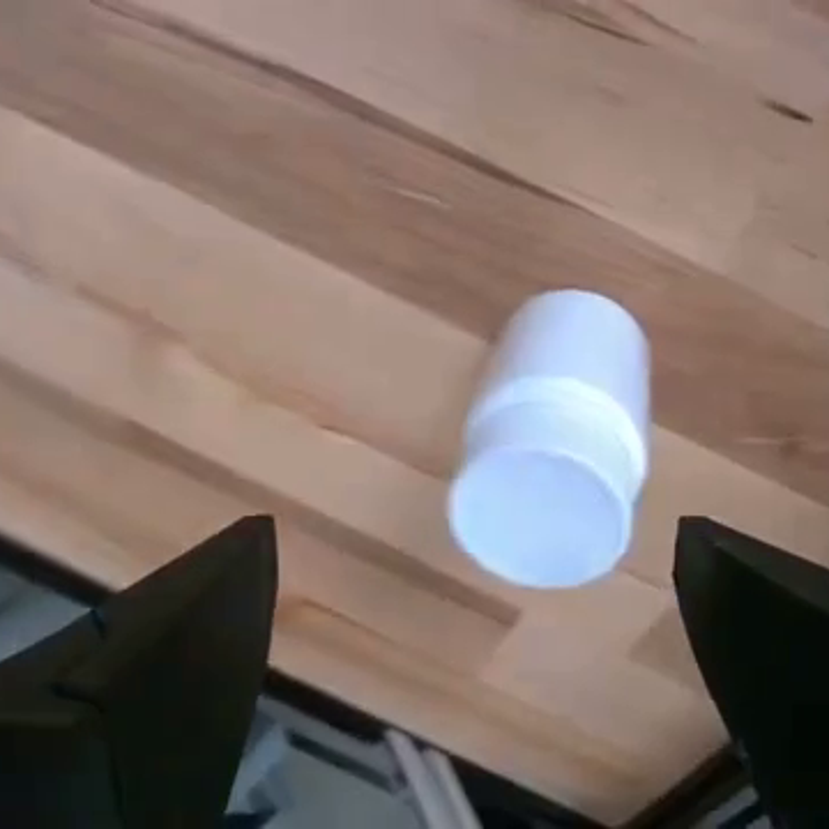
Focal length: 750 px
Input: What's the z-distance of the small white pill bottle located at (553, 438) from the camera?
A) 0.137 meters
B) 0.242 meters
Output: A
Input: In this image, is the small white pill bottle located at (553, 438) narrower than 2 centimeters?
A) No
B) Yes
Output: A
